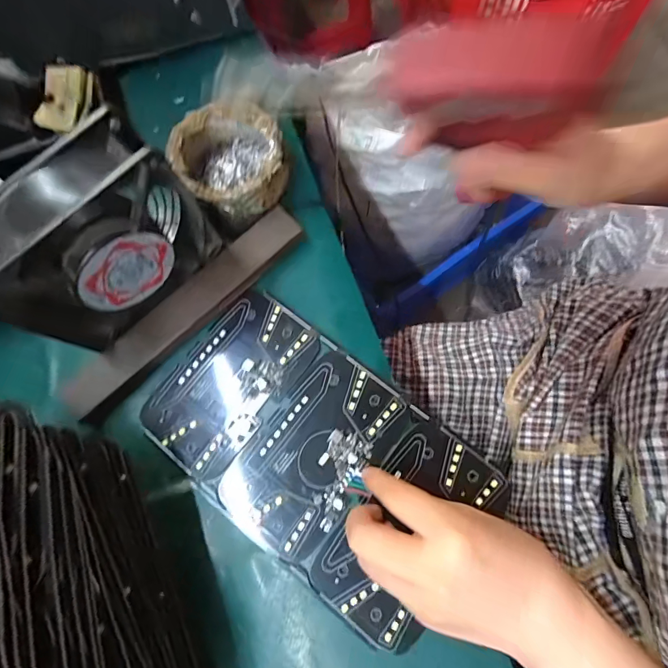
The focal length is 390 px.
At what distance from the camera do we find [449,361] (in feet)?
1.248

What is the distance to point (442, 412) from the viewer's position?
36.5 cm

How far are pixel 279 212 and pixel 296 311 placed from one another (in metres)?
0.076

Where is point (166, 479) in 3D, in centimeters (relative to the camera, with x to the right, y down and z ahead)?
(-11.6, 10.1, 26.4)

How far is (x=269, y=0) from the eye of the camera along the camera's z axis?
1393mm

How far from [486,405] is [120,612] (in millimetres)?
321

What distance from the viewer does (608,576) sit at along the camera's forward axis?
0.274m

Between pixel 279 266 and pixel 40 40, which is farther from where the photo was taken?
pixel 40 40

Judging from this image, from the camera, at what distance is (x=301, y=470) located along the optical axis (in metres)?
0.262

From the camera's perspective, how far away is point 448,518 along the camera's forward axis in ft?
0.623

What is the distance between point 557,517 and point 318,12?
1742 millimetres

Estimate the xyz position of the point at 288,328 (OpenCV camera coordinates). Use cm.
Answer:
(-3.4, -0.3, 28.7)

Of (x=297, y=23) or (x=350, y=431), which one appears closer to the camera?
(x=350, y=431)

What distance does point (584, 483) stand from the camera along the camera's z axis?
0.961ft

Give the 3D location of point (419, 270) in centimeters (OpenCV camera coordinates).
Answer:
(20.5, -15.3, 94.6)

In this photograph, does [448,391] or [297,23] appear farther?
[297,23]

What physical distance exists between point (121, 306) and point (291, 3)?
1616 millimetres

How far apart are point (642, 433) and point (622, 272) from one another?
0.780 metres

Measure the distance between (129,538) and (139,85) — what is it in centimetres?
37.4

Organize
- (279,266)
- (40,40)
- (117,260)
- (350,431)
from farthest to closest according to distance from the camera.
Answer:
(40,40) → (279,266) → (350,431) → (117,260)

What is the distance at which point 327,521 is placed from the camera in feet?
0.828

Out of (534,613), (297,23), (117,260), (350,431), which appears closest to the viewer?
(534,613)

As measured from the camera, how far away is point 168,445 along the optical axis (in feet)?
0.888
